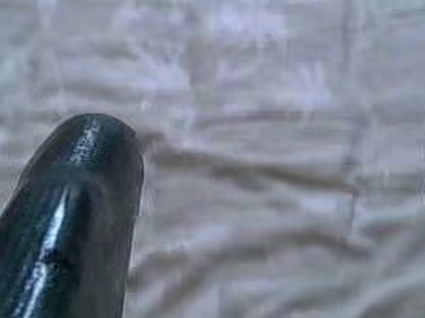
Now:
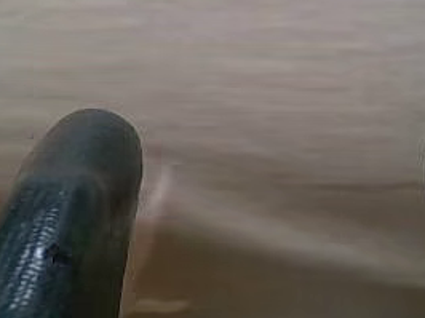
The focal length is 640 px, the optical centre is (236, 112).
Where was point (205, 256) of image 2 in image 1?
out of view
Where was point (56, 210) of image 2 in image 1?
on the gripper
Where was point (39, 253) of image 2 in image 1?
on the gripper
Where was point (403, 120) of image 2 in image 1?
out of view
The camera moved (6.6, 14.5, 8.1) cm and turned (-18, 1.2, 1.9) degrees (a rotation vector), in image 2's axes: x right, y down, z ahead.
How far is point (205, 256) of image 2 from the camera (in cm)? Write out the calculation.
Same point in image 1: out of view, so can't triangulate
Depth ≈ 23.9 cm
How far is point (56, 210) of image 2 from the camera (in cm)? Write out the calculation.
Same point in image 1: it moves with the camera, so can't triangulate
Depth ≈ 6.7 cm
